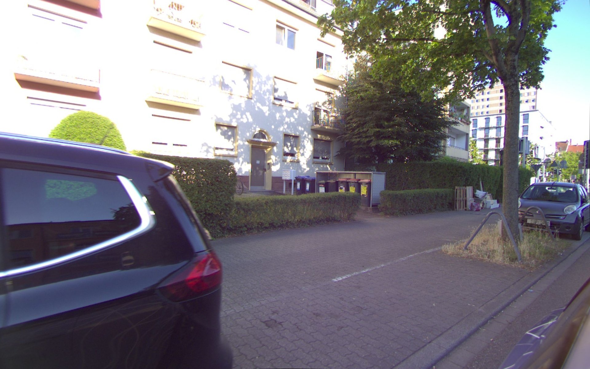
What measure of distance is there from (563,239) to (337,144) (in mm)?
13475

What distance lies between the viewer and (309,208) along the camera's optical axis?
8742 millimetres

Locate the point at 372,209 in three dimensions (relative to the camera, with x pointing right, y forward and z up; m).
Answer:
(3.16, 11.82, -1.08)

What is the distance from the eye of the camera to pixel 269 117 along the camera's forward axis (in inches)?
650

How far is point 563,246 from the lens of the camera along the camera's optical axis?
692 centimetres

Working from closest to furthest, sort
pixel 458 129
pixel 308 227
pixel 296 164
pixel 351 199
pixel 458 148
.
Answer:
pixel 308 227
pixel 351 199
pixel 296 164
pixel 458 148
pixel 458 129

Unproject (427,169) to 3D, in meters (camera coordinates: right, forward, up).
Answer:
(7.22, 16.12, 0.60)

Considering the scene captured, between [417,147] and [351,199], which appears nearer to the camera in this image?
[351,199]

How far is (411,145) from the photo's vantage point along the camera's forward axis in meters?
16.5

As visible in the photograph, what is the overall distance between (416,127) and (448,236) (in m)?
10.6

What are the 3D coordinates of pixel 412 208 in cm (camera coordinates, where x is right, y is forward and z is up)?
(495, 1246, -107)

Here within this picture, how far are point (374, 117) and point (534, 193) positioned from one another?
7994mm

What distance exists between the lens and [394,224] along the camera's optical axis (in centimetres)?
921

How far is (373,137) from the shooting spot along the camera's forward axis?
16944mm

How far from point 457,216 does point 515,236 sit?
501 centimetres

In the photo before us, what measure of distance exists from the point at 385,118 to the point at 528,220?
361 inches

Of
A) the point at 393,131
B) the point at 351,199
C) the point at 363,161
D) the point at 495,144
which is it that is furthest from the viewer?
the point at 495,144

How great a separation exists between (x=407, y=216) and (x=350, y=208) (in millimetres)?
2714

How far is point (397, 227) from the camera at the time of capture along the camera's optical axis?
8.66 metres

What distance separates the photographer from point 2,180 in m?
1.06

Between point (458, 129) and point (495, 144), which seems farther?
point (495, 144)

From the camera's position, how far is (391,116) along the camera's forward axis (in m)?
16.6

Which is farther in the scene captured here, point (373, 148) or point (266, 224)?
point (373, 148)
